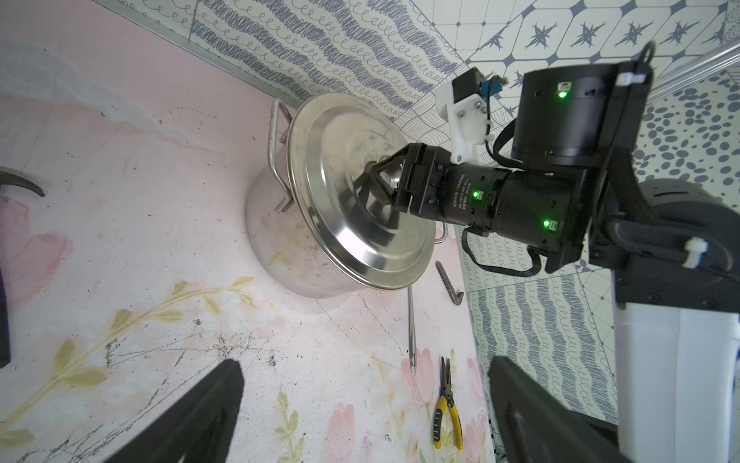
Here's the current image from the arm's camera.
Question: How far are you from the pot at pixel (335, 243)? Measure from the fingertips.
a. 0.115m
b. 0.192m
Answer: b. 0.192m

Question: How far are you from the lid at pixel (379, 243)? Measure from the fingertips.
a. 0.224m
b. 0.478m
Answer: a. 0.224m

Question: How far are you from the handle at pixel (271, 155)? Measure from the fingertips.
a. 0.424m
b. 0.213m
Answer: b. 0.213m

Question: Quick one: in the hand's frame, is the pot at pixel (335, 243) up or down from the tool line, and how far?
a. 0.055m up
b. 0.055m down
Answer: b. 0.055m down

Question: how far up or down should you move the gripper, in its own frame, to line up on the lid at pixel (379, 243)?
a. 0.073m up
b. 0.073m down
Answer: b. 0.073m down

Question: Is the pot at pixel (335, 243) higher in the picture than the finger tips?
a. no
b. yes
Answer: b. yes

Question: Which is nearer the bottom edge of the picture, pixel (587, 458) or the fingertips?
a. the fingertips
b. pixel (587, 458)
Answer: b. pixel (587, 458)

